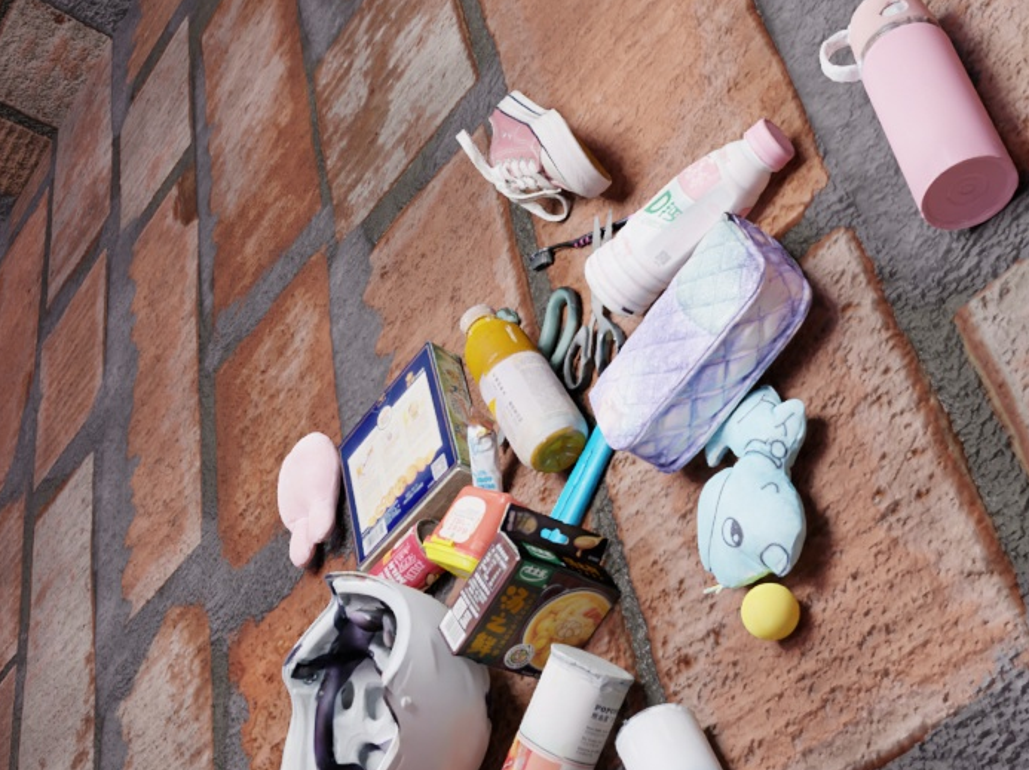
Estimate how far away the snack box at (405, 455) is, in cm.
141.6
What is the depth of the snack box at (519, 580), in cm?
112.4
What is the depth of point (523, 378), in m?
1.215
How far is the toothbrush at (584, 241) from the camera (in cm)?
129.0
